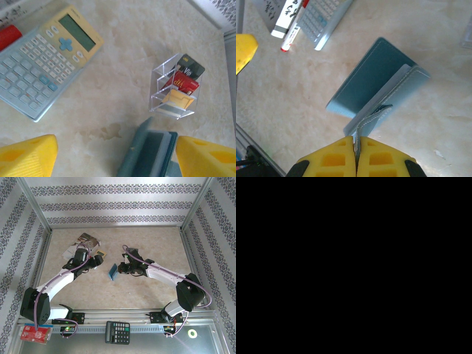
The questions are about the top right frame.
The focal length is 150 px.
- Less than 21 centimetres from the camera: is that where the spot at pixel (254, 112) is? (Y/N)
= N.
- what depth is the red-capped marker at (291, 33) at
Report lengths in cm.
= 29.9
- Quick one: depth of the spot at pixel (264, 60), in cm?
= 39.1
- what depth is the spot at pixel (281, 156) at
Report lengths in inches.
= 13.7
